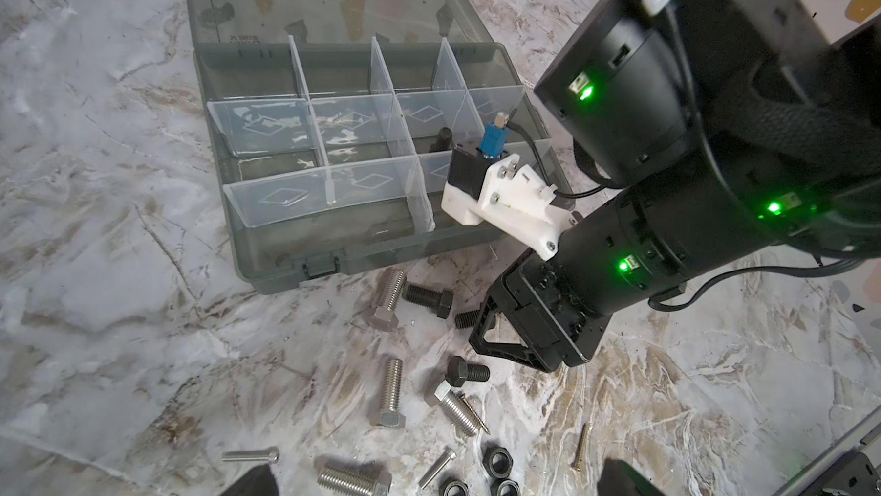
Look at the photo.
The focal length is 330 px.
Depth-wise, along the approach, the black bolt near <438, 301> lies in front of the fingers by 8in.
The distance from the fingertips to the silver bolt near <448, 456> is 7in.
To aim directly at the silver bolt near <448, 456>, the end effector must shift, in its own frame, down.
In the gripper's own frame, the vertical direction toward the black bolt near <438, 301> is down.
